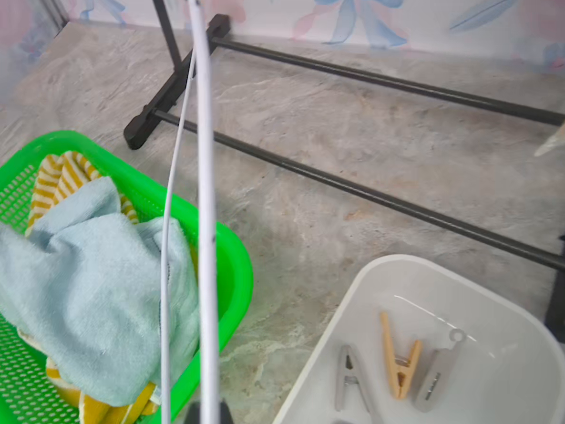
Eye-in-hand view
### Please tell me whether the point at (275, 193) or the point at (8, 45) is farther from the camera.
The point at (8, 45)

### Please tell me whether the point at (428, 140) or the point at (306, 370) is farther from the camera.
The point at (428, 140)

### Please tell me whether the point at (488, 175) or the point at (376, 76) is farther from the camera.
The point at (376, 76)

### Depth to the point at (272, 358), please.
Around 13.6 inches

